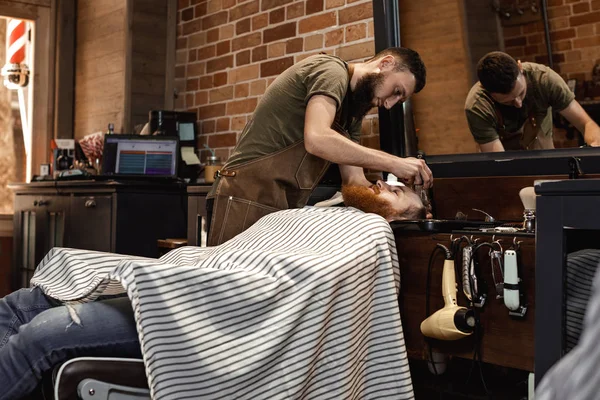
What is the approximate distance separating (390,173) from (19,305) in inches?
51.7

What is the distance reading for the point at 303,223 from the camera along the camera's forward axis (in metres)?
1.93

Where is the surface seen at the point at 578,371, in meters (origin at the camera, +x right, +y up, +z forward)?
(0.19, -0.12, 0.45)

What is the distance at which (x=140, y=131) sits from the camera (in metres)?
4.32

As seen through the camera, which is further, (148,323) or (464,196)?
(464,196)

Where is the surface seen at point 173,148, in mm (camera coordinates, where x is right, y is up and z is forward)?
(-718, 292, 3791)

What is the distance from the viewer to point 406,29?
270 cm

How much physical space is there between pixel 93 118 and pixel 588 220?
14.0ft

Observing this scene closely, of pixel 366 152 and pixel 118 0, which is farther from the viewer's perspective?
pixel 118 0

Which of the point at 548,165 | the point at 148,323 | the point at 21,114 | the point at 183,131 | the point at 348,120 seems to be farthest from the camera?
the point at 21,114

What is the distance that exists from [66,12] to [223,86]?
83.7 inches

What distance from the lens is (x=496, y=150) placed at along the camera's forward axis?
2377 millimetres

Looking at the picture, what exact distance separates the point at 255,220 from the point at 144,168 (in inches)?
57.9

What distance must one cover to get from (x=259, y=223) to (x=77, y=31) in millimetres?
3822

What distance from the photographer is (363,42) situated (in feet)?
9.76

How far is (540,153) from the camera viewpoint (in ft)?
7.34

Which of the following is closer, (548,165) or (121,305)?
(121,305)

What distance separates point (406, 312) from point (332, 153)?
0.61 m

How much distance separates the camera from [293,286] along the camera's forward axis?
1.57 metres

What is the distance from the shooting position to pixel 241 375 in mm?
1474

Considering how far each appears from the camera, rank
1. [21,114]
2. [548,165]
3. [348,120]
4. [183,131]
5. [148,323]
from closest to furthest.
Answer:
[148,323]
[548,165]
[348,120]
[183,131]
[21,114]

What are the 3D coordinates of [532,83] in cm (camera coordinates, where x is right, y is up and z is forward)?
(80, 40, 229)

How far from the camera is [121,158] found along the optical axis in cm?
383
